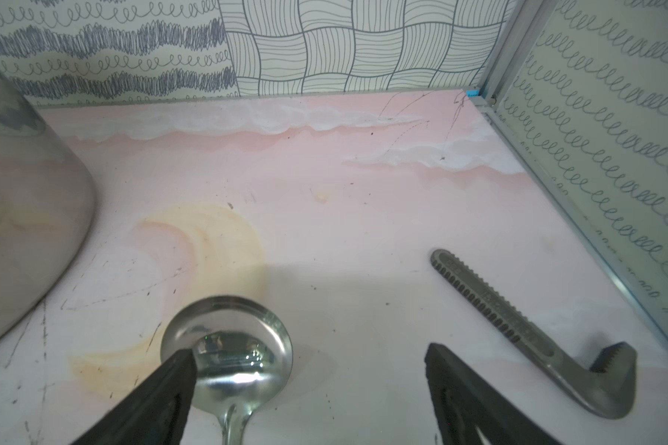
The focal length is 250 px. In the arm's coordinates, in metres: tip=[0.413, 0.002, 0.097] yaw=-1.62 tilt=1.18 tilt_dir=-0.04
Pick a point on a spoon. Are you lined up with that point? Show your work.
Spoon: pixel (237, 340)
Spot straight below the gripper: (310, 393)
Offset right in the picture ≈ -0.039 m
Offset up in the picture ≈ 0.017 m
Picture right, in the arm's axes = (cos(yaw), sin(yaw)) = (cos(-1.62), sin(-1.62)) = (-0.049, -0.999)
Picture up, in the arm's axes = (-sin(yaw), cos(yaw)) = (0.999, -0.049)
Move = offset right · picture right + offset up · picture up = -0.039 · (-0.049, -0.999) + 0.017 · (0.999, -0.049) = (0.019, 0.038) m
Target = tip + move = (0.413, 0.002) + (0.019, 0.038) = (0.432, 0.040) m
Distance to move = √(0.019² + 0.038²) = 0.042 m
Lined up (within 0.02 m)? 0.042 ≥ 0.02, so no
